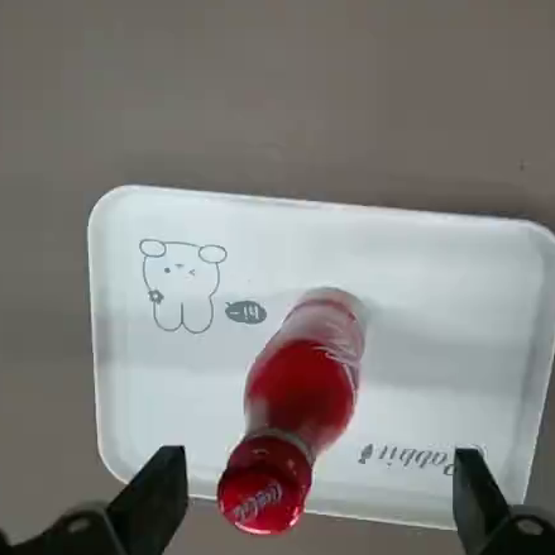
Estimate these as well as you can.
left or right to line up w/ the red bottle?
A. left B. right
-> A.
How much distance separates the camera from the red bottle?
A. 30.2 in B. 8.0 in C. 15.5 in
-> B.
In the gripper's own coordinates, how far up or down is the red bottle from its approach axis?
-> Up: 0.5 in
